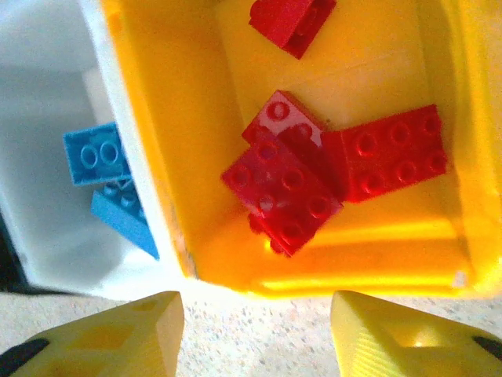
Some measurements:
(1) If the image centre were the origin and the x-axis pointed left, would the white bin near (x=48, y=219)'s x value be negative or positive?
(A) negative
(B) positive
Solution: (B)
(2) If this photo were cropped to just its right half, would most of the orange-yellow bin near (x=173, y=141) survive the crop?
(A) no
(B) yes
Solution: (A)
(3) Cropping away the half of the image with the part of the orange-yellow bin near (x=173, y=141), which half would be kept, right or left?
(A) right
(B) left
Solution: (A)
